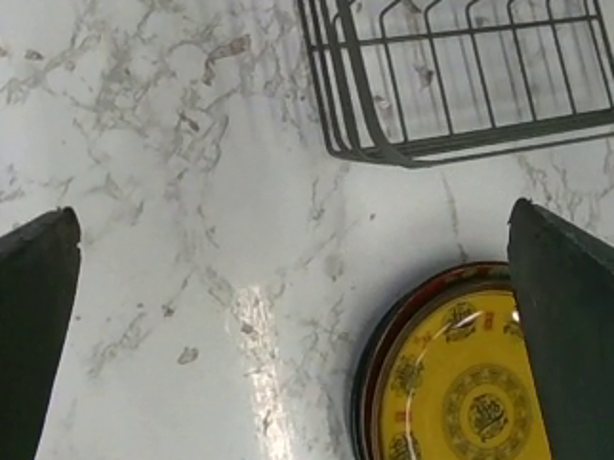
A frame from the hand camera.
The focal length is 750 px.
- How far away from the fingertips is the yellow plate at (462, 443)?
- 30.8 cm
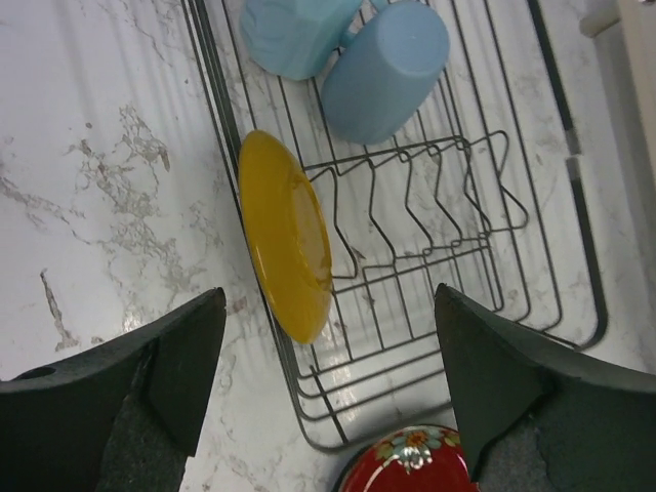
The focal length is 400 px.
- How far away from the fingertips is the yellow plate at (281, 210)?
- 9.1 cm
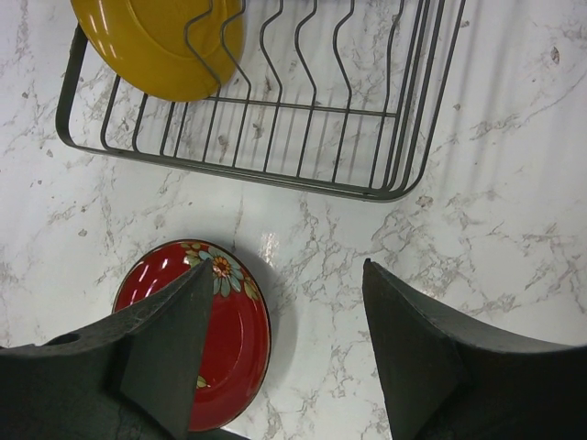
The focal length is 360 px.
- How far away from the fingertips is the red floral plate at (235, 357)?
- 18.4 cm
